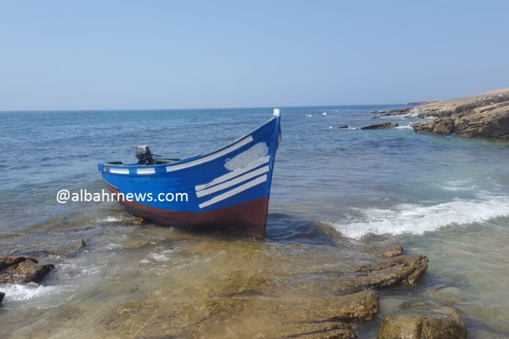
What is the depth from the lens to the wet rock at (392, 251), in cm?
695.5
